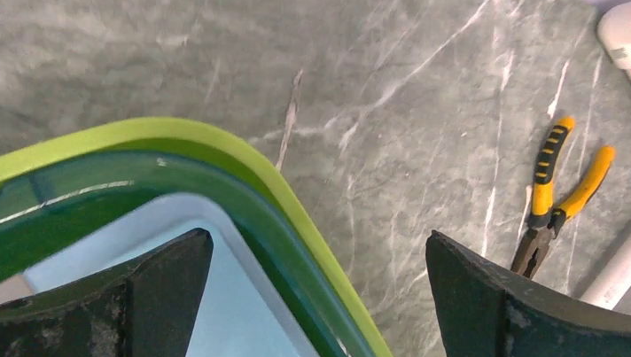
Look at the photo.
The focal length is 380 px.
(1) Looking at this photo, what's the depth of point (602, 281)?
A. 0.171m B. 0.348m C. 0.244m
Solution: B
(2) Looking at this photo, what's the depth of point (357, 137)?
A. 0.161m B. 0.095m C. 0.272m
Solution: C
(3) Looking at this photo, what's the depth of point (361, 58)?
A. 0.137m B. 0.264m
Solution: B
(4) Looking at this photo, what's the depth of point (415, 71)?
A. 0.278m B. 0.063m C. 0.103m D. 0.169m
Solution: A
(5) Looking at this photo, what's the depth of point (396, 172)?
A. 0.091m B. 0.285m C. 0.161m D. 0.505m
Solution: B
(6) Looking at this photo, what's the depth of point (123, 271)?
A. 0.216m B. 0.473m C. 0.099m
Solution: C
